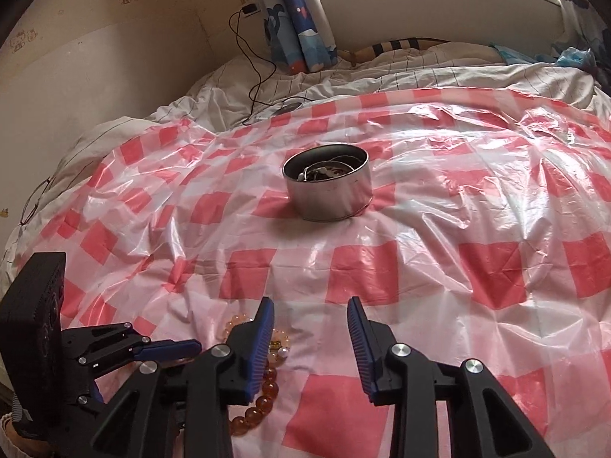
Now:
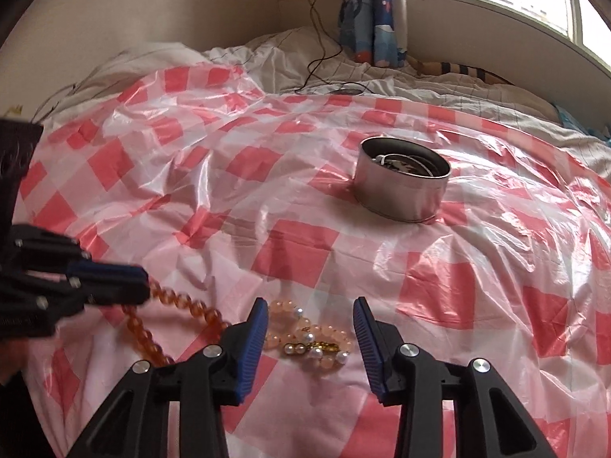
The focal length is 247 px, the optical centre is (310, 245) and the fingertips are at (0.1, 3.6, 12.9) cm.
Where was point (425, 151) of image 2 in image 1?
[347, 148]
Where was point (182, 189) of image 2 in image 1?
[160, 247]
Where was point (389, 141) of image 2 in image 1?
[311, 153]
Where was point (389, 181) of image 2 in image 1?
[311, 192]
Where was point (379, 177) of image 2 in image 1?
[302, 191]
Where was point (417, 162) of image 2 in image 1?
[339, 162]
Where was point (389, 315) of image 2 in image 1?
[319, 307]
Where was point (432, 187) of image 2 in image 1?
[351, 181]
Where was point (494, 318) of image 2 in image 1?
[418, 286]
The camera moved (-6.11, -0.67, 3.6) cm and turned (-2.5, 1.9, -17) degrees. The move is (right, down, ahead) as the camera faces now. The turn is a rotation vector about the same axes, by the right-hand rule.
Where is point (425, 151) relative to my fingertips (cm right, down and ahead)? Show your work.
Match in image 1: (347, 148)
Lens distortion: too large to triangulate
Depth by eye ≈ 24.5 cm
Right of the camera ≈ 13.1 cm
Down from the camera ≈ -10.7 cm
From the fingertips = (right, down, depth) − fingertips = (13.1, -10.7, 24.5) − (0.1, 3.6, 12.9) = (13.0, -14.3, 11.6) cm
If I closed now, would that point be between the fingertips? no
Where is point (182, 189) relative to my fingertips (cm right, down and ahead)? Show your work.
Match in image 1: (160, 247)
Lens distortion: too large to triangulate
Depth by eye ≈ 26.6 cm
Right of the camera ≈ -15.7 cm
Down from the camera ≈ -6.8 cm
From the fingertips = (right, down, depth) − fingertips = (-15.7, -6.8, 26.6) − (0.1, 3.6, 12.9) = (-15.8, -10.4, 13.7) cm
If I closed now, would that point be between the fingertips? no
